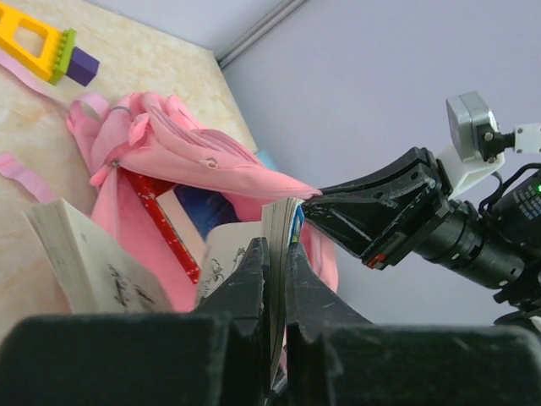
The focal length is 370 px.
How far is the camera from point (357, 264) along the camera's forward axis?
2.980 feet

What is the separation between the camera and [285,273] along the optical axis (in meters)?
0.11

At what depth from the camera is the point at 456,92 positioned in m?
0.76

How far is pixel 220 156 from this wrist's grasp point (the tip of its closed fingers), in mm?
207

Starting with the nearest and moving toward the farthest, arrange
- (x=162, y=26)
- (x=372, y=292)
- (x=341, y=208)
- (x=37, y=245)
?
(x=341, y=208), (x=37, y=245), (x=162, y=26), (x=372, y=292)

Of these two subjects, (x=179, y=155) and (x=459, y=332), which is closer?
(x=459, y=332)

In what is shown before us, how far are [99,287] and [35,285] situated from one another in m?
0.33

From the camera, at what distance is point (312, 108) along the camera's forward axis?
2.992 ft

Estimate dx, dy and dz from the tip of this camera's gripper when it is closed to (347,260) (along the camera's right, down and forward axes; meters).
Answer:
(0.191, 0.125, 0.773)

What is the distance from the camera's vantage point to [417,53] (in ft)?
2.57

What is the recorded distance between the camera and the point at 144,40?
74.2 cm

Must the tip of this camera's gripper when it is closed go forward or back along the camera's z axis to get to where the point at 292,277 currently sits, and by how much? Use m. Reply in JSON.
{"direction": "back", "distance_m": 0.048}

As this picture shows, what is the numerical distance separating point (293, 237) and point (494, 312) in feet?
2.69

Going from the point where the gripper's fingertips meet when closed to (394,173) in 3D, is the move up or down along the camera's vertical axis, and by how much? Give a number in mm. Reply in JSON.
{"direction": "up", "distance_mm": 44}

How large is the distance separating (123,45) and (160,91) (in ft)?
0.33

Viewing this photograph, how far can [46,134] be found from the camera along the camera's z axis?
47.4 cm

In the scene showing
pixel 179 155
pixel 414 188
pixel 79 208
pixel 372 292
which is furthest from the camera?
pixel 372 292

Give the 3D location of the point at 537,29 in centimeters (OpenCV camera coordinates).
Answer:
(51.0, -33.2, 67.8)

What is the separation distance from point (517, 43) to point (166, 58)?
0.71 meters

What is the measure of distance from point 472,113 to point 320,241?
0.563ft

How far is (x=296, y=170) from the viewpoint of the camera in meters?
0.95

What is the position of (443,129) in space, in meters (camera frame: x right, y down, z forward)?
(0.374, -0.158, 0.777)

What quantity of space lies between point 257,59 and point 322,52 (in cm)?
18.4

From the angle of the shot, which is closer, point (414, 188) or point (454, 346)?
point (454, 346)

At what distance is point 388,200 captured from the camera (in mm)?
298

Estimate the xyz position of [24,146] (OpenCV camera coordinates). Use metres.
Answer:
(-0.296, -0.068, 0.442)

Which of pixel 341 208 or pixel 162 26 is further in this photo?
pixel 162 26
